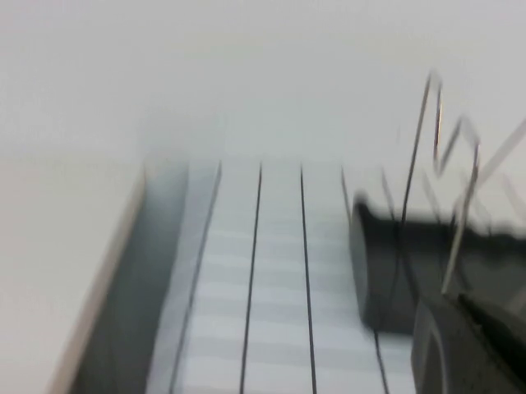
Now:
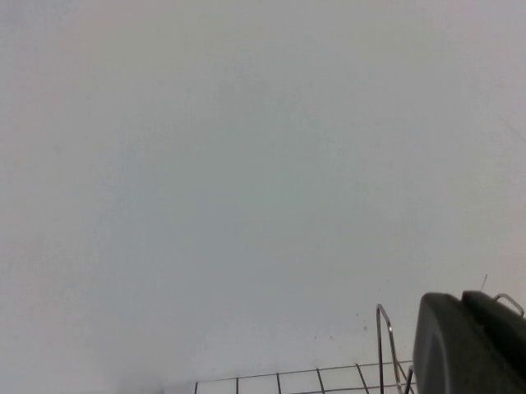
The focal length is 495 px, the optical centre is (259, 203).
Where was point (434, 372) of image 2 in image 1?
on the gripper
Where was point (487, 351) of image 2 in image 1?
on the gripper
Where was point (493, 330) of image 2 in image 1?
on the gripper
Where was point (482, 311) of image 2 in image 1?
on the gripper
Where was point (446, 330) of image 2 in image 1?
on the gripper
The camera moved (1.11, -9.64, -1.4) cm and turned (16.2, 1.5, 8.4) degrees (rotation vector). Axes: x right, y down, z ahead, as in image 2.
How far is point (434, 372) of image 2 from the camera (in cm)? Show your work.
In image 1: it moves with the camera, so can't triangulate
Estimated depth ~ 9.7 cm
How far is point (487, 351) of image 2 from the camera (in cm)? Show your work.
In image 1: it moves with the camera, so can't triangulate
Estimated depth ~ 8.3 cm
